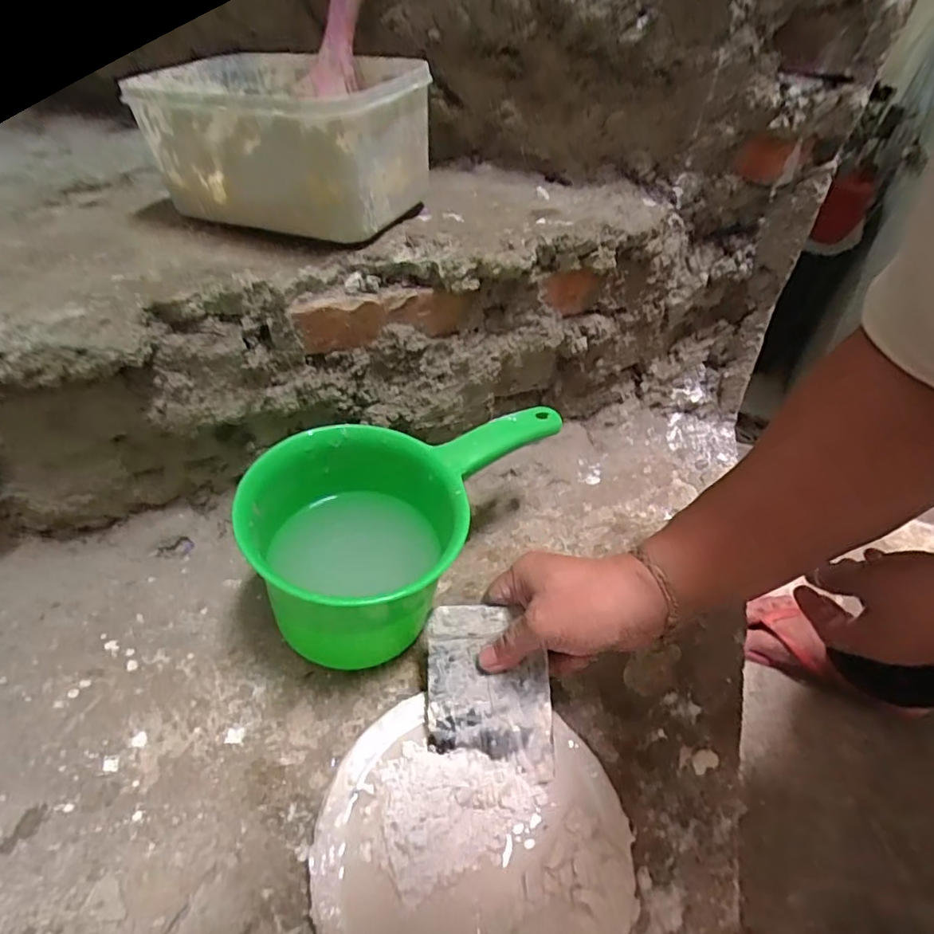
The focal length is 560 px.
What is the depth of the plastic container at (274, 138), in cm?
42.7
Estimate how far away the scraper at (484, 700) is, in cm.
36.8
